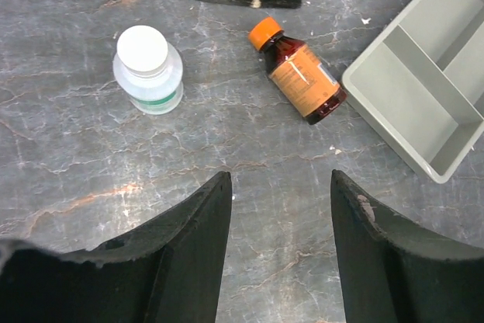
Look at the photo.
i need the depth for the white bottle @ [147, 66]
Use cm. 19.9cm
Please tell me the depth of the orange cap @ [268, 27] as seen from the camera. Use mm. 288mm
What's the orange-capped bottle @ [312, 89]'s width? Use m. 0.041m
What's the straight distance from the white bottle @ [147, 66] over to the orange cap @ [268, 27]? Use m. 0.123m
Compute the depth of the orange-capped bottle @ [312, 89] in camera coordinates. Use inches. 11.2in
